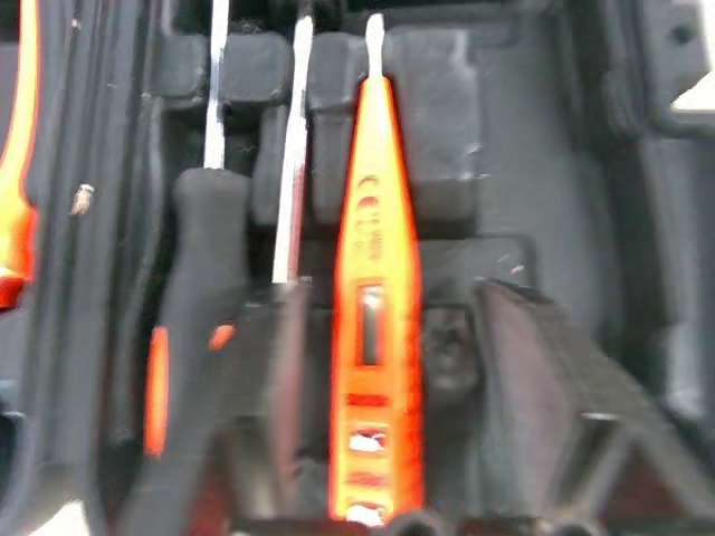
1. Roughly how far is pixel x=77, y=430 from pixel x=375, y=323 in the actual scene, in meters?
About 0.068 meters.
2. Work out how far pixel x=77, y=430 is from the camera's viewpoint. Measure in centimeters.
About 9.3 centimeters.
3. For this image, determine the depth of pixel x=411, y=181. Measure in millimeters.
About 104 millimeters.
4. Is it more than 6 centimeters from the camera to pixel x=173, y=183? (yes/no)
Yes.
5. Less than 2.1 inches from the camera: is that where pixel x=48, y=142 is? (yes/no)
No.
